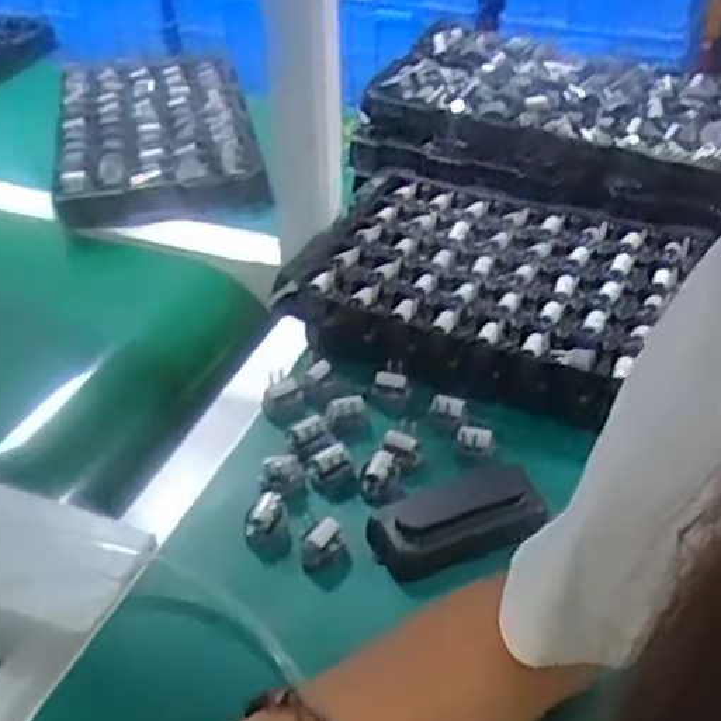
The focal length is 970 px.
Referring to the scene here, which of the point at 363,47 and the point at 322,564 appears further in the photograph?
the point at 363,47

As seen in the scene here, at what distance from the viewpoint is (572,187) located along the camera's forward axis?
2.608 feet

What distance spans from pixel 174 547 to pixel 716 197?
0.487 m

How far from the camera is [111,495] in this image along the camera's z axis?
33.28 inches

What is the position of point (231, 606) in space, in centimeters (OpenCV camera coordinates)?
(-7.4, 14.1, 56.3)

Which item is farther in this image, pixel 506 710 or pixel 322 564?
pixel 322 564

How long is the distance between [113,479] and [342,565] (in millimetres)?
324

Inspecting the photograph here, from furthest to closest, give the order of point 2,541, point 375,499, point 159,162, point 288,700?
1. point 159,162
2. point 375,499
3. point 2,541
4. point 288,700

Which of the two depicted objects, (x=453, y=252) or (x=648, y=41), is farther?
(x=648, y=41)

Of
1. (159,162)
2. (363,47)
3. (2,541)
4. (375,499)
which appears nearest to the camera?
(2,541)

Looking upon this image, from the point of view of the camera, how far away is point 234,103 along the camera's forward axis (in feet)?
3.401

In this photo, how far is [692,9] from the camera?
6.876 ft

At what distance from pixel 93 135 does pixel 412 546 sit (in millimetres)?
625

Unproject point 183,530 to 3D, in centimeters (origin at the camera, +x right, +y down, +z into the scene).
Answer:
(-10.8, 10.4, 59.9)

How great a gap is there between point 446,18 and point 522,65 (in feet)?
4.403

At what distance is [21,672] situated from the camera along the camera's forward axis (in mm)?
560

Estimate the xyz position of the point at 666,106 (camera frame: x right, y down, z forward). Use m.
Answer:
(0.269, -0.223, 0.846)

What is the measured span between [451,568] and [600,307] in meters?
0.228

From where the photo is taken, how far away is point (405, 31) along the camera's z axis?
2.209 m

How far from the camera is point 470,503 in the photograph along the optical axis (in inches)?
23.25

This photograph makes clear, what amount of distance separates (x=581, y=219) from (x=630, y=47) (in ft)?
5.005

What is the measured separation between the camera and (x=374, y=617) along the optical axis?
56.8 cm

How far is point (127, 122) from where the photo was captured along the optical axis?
0.999 metres
